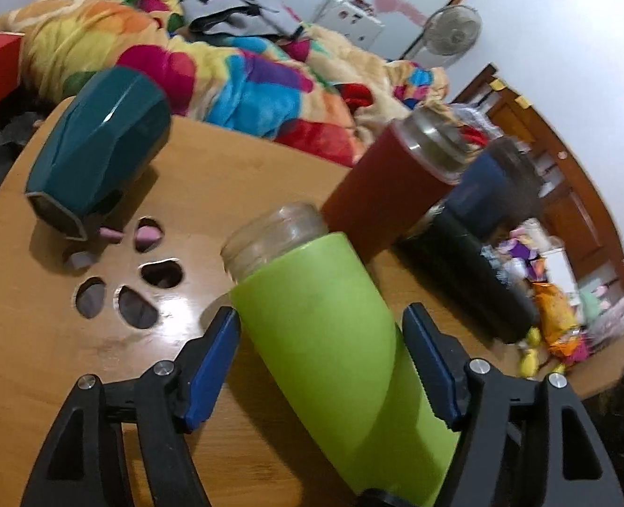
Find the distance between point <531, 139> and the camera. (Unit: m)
1.038

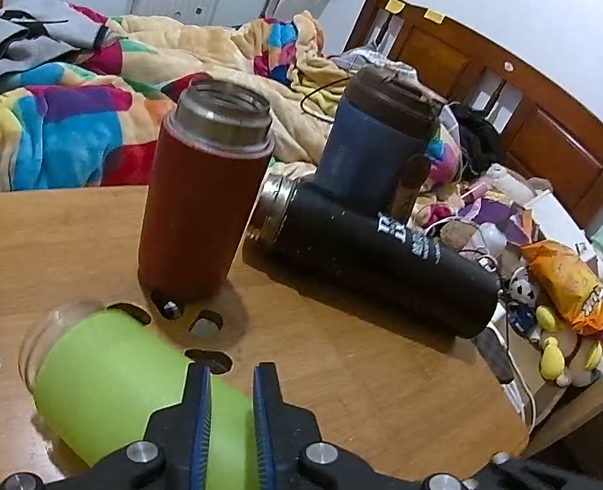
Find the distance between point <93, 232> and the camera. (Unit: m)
0.260

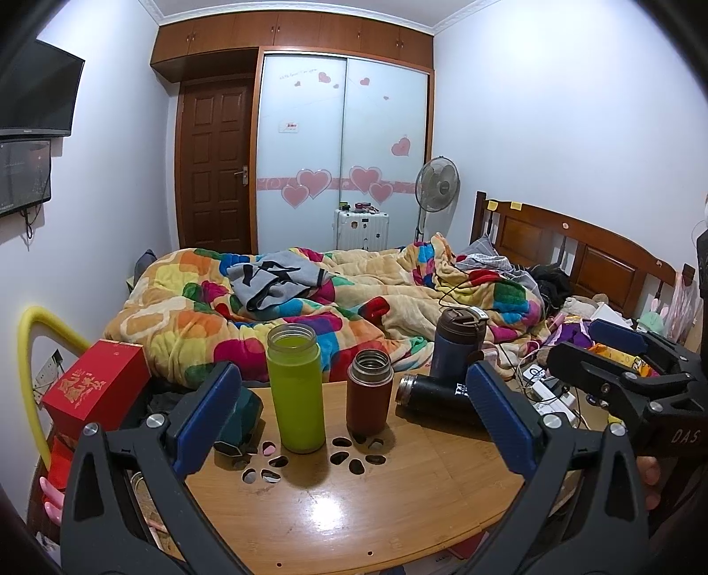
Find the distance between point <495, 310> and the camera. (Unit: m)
0.878

